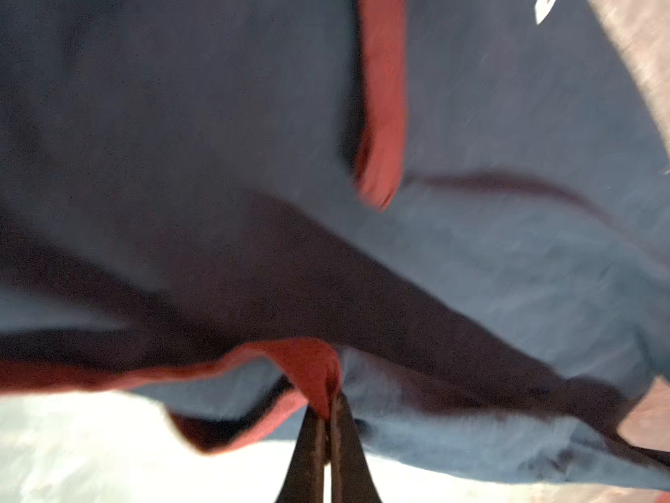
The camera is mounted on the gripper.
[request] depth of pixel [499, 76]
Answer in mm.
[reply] Approximately 151 mm
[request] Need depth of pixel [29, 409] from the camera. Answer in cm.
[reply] Approximately 11.9 cm
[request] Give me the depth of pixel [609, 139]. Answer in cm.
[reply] Approximately 19.2 cm
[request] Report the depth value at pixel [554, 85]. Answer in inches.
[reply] Approximately 6.6 in
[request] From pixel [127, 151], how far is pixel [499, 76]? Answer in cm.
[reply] Approximately 18.1 cm
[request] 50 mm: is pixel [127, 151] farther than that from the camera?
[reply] Yes
